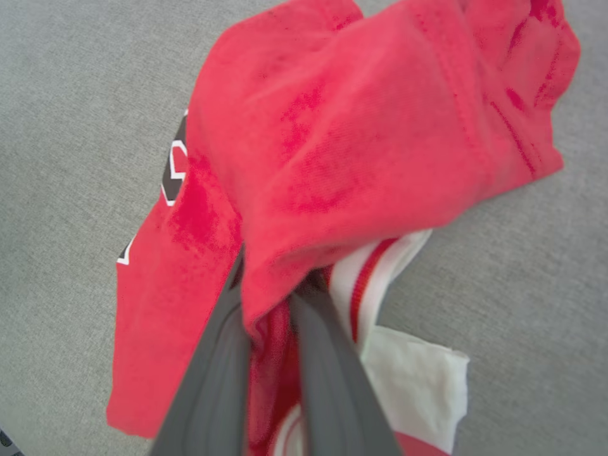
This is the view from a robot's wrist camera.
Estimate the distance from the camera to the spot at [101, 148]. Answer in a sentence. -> The depth of the spot at [101, 148] is 19.8cm.
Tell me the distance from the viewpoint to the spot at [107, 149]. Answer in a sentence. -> The distance between the camera and the spot at [107, 149] comes out to 19.7cm.
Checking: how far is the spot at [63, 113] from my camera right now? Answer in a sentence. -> Relative to the camera, the spot at [63, 113] sits at a depth of 20.9cm.
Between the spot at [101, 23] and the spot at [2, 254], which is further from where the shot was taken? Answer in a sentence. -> Between the spot at [2, 254] and the spot at [101, 23], the greater distance from the camera belongs to the spot at [101, 23].
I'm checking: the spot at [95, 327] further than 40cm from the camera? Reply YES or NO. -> NO
